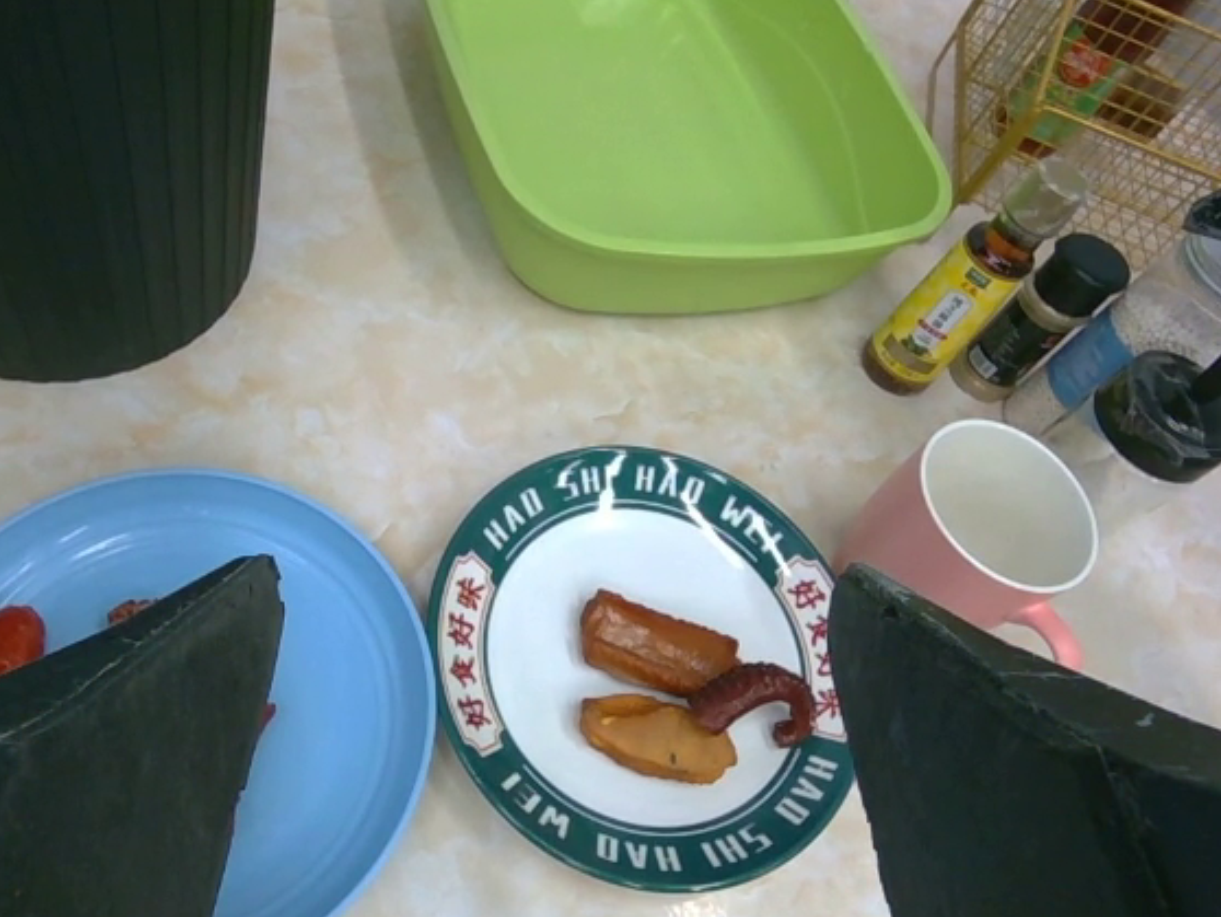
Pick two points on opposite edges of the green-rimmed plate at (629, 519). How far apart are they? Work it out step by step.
Physical size ≈ 19.6 cm
Edges: (612, 448), (662, 889)
Size in pixels = √((662 - 612)² + (889 - 448)²) = 444 px
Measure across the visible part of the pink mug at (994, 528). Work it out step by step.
Physical size ≈ 8.8 cm
Edges: (886, 482), (1091, 569)
Size in pixels = √((1091 - 886)² + (569 - 482)²) = 223 px
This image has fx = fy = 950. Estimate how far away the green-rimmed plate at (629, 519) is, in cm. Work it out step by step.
Distance = focal length × physical size / size in pixels = 950 × 19.6 / 444 = 41.9 cm
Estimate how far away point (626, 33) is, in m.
0.67
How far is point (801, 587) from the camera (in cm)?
45.0
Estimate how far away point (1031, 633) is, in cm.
45.2
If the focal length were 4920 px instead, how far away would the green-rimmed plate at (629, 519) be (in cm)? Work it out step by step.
Distance = focal length × physical size / size in pixels = 4920 × 19.6 / 444 = 217.2 cm
